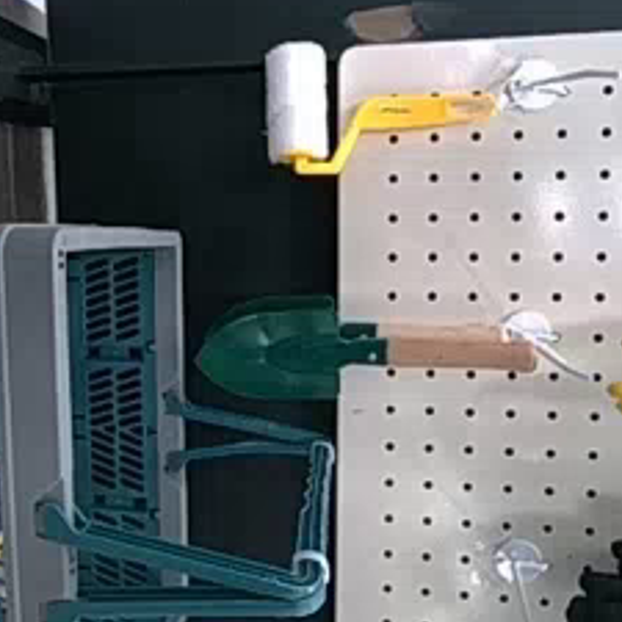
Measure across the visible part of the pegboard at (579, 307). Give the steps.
Actual span ≈ 39.1 cm
Opposite edges: (579, 37), (579, 573)
Span in the image = 573 - 37 = 536 px
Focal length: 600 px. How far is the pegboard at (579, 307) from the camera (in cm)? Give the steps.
Depth = focal length × actual span / span in the image = 600 × 39.1 / 536 = 43.8 cm
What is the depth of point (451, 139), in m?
0.439
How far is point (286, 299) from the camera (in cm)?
42.3
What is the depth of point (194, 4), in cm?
53.4
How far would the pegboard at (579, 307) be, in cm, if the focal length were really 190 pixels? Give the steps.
Depth = focal length × actual span / span in the image = 190 × 39.1 / 536 = 13.9 cm
